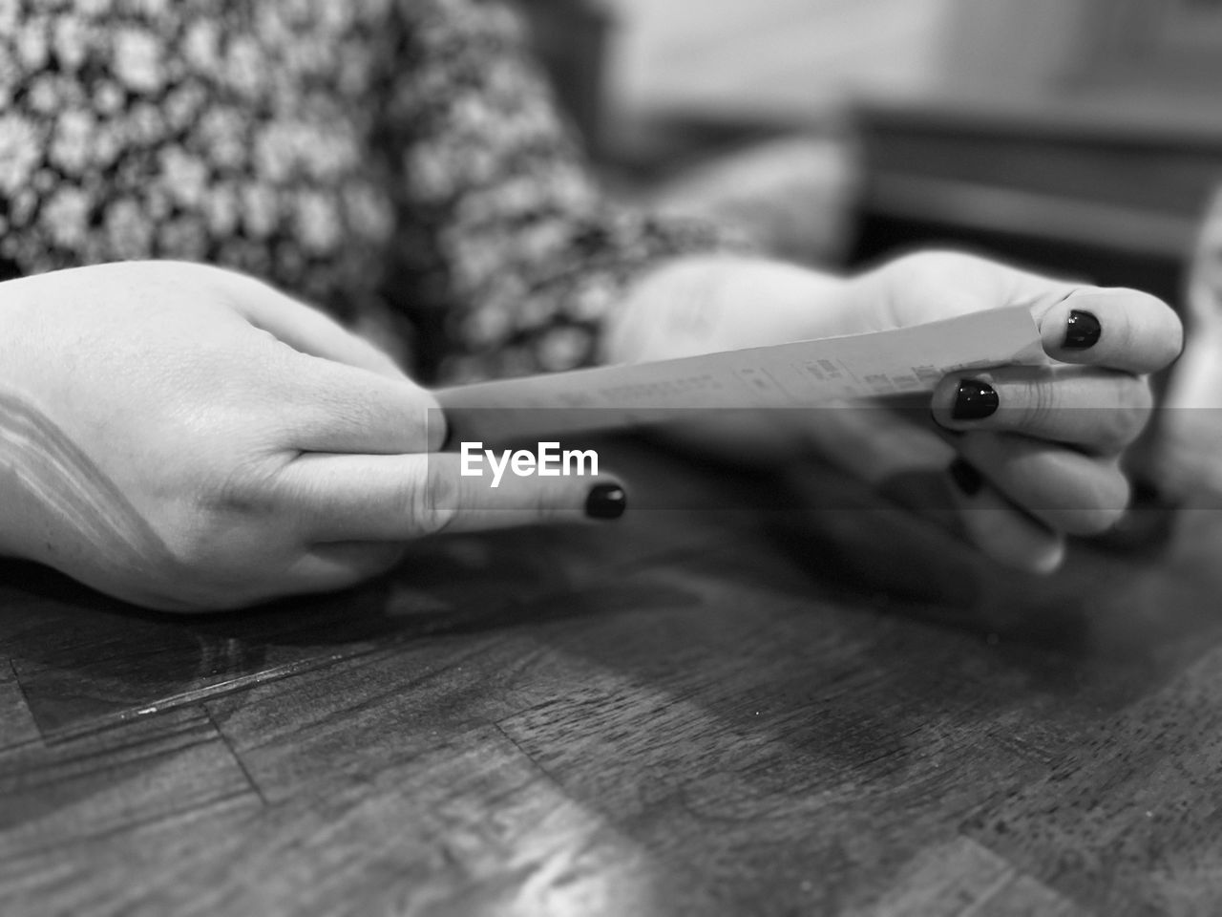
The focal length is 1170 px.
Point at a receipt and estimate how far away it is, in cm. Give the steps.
Position in the image: (743, 379)
Opposite edges: (445, 414), (1037, 340)
Apparent size = sqrt((1037 - 445)^2 + (414 - 340)^2) = 597 px
Actual size: about 12.5 cm
Distance from the camera = focal length * actual size / apparent size = 1170 * 12.5 / 597 = 24.5 cm
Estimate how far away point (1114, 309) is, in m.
0.244
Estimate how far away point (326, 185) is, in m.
0.361
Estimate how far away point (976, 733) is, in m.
0.242
